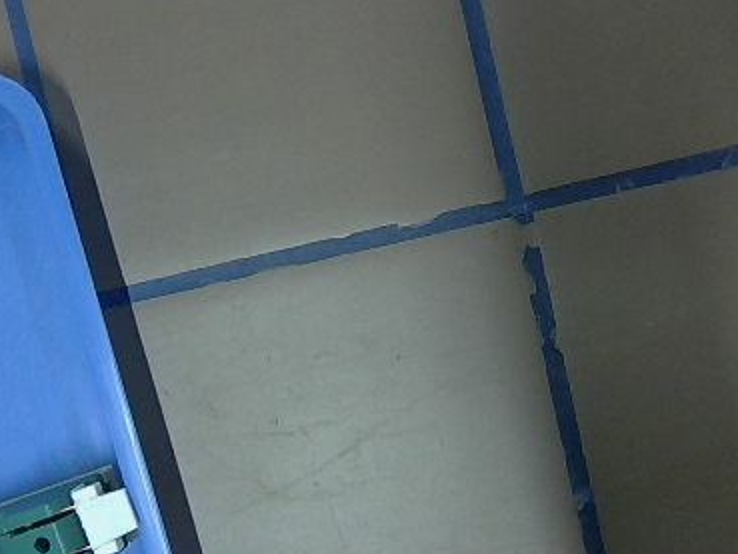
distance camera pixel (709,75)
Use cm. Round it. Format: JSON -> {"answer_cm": 47}
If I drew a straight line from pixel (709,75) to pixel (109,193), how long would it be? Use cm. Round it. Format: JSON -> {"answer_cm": 32}
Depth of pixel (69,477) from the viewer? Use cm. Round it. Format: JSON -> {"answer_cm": 53}
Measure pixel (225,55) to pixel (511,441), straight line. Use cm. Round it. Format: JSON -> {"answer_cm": 26}
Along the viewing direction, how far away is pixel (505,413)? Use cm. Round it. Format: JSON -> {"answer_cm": 50}
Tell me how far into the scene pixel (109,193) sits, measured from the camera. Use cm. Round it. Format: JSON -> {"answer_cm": 51}
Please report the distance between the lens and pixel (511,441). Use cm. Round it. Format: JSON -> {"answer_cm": 51}
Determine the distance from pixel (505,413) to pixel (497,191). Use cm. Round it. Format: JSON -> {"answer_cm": 12}
